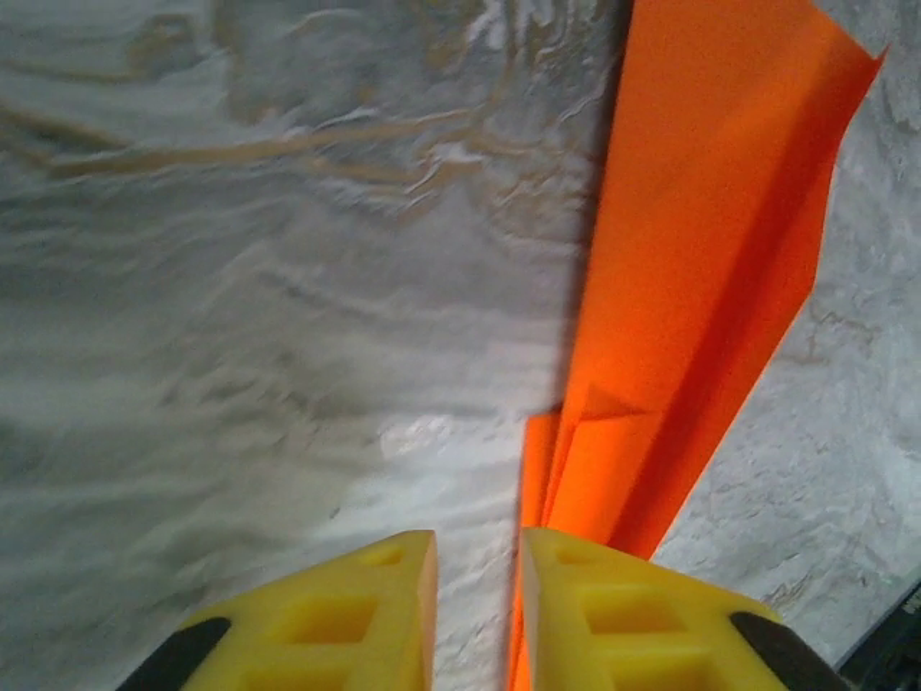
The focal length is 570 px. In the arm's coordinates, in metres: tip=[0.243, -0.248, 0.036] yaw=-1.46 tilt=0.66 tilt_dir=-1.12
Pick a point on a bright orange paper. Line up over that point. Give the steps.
Bright orange paper: at (740, 94)
Where the gripper would land: (407, 502)
Error right in the picture ≈ 0.095 m
Error up in the picture ≈ 0.084 m
Picture right, in the arm's axes = (cos(yaw), sin(yaw)) = (cos(-1.46), sin(-1.46)) = (0.111, -0.994)
Picture up, in the arm's axes = (-sin(yaw), cos(yaw)) = (0.994, 0.111)
Move = error right · picture right + error up · picture up = 0.095 · (0.111, -0.994) + 0.084 · (0.994, 0.111) = (0.094, -0.085) m
New position = tip + move = (0.243, -0.248) + (0.094, -0.085) = (0.337, -0.333) m
Length of the move = √(0.094² + (-0.085)²) = 0.127 m
Lined up before the move (within 0.02 m)? 0.127 ≥ 0.02, so no
